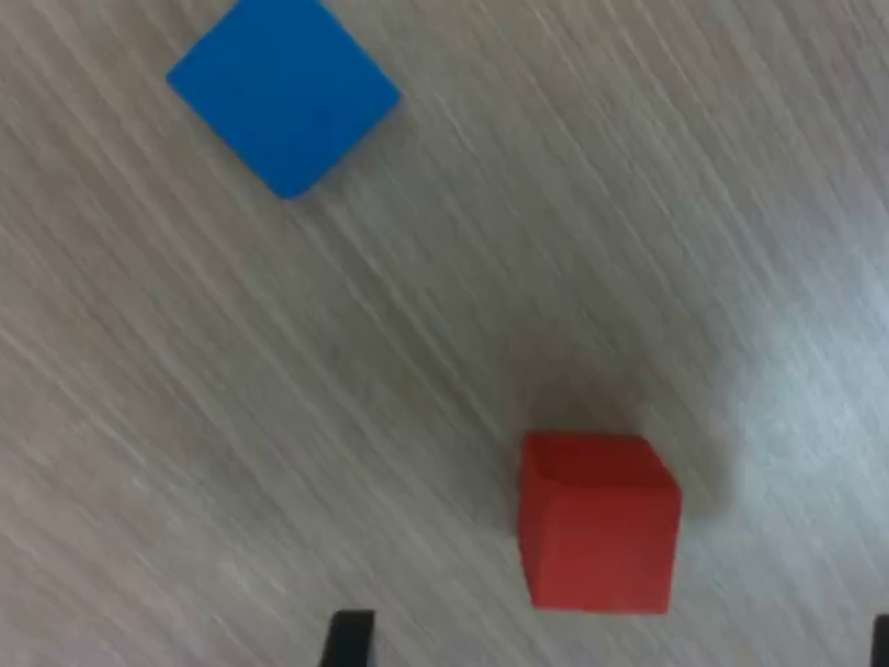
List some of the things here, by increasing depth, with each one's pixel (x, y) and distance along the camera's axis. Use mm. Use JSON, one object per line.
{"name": "blue cube", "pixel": [282, 84], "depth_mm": 130}
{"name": "red cube", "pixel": [599, 514], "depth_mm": 150}

